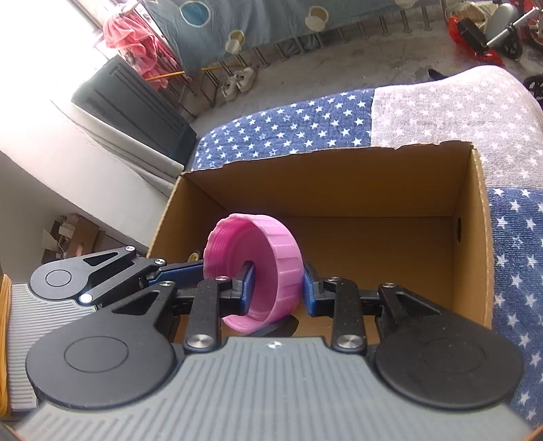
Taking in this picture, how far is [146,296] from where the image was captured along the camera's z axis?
0.08 metres

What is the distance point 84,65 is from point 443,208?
2.21m

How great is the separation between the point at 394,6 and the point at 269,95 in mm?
1007

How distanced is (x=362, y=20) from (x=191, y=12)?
1128mm

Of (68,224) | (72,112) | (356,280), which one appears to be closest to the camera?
(356,280)

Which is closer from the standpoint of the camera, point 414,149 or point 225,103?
point 414,149

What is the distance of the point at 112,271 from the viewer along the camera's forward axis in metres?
0.16

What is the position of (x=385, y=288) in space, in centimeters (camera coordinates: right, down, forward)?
(4.2, 3.0, 8.6)

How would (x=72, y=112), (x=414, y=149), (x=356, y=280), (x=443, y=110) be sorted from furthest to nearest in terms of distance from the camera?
1. (x=72, y=112)
2. (x=443, y=110)
3. (x=356, y=280)
4. (x=414, y=149)

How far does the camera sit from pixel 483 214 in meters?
0.13

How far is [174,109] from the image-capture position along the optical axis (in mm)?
1403

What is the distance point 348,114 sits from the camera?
38.5 centimetres

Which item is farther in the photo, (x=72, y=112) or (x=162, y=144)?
(x=162, y=144)

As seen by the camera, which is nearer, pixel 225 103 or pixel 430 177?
pixel 430 177

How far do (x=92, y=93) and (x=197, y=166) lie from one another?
948 millimetres

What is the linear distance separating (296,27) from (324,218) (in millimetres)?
1543

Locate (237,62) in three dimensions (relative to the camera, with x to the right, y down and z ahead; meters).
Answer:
(-0.284, -1.110, 1.703)

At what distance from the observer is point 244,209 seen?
353 millimetres

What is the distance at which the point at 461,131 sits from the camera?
10.65 inches

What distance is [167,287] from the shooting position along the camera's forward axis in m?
0.09

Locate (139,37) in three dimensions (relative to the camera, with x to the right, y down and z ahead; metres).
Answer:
(-1.013, -1.277, 1.382)

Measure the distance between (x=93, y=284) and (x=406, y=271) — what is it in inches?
11.18

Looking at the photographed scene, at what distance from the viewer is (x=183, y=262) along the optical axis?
0.31 meters
